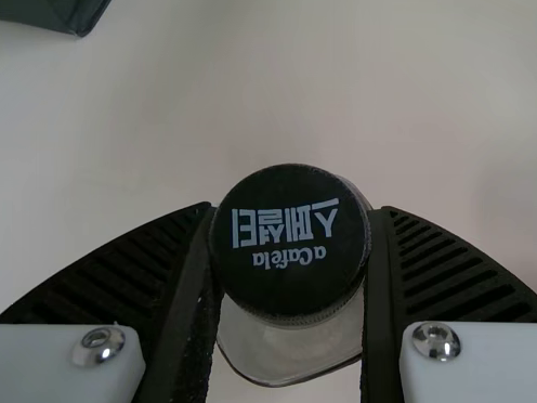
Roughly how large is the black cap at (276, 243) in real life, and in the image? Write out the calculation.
Real size ~ 3.9 cm
Edges: (210, 243), (369, 243)
Apparent size = 369 - 210 = 159 px
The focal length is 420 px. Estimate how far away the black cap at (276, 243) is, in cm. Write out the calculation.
Distance from the camera = focal length * real size / apparent size = 420 * 3.9 / 159 = 10.3 cm
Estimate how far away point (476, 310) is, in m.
0.083
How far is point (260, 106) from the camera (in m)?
0.347
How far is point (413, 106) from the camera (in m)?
0.343
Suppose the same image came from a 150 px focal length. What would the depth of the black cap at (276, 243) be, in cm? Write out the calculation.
Distance from the camera = focal length * real size / apparent size = 150 * 3.9 / 159 = 3.7 cm
